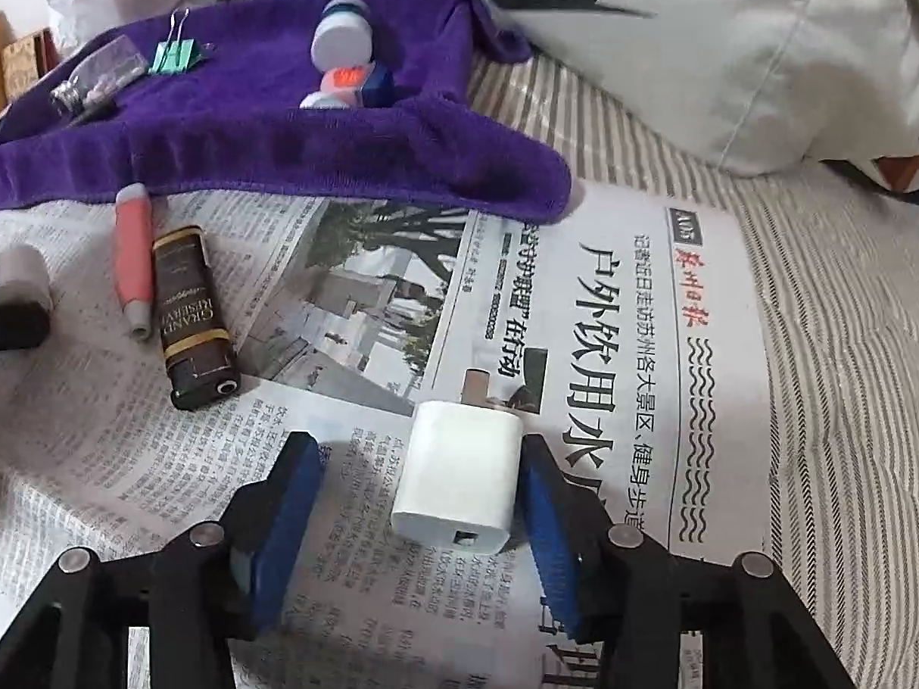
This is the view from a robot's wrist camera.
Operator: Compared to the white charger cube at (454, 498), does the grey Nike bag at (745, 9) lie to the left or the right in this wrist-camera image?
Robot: right
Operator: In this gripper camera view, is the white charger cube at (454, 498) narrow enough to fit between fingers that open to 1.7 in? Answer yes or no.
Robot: yes
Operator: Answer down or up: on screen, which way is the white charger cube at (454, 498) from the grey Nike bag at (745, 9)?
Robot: down
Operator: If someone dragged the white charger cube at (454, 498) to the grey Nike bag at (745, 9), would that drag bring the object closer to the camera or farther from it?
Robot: farther
